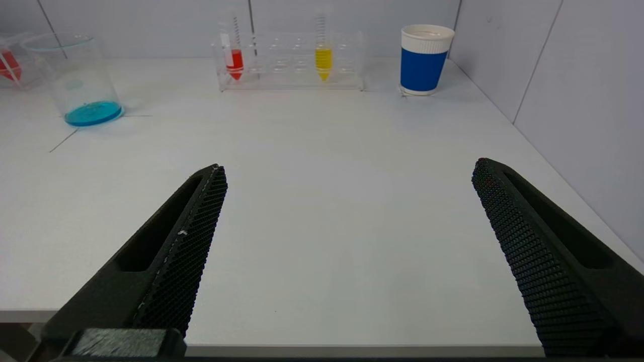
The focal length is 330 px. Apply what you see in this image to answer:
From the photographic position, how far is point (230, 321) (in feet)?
0.730

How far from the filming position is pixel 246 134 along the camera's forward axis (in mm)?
425

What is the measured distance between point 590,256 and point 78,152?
0.484 metres

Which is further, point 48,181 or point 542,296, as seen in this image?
point 48,181

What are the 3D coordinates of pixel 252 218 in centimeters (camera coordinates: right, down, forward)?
(-6.6, 3.1, 30.3)

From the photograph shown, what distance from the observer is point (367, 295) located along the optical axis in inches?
9.39

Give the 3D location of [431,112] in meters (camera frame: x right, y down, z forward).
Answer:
(0.155, -0.105, 0.473)

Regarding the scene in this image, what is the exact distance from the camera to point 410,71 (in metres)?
0.500

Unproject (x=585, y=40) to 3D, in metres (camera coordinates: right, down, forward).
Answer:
(0.255, -0.141, 0.318)

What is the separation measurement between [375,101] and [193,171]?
0.285m

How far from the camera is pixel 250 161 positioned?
1.235 ft

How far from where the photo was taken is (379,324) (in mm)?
221

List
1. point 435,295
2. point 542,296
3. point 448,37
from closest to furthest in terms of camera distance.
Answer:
point 542,296
point 435,295
point 448,37

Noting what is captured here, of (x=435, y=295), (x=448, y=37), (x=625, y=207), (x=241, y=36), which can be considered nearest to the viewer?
(x=435, y=295)

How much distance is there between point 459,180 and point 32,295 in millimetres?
382

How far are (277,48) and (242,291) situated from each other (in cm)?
54.8

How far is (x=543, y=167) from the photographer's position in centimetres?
36.5

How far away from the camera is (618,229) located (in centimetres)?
28.3

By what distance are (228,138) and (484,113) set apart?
0.359 m

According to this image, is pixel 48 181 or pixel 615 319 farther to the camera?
pixel 48 181

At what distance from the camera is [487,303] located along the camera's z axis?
0.232 m

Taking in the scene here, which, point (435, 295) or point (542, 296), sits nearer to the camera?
point (542, 296)

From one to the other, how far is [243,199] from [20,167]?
0.271m
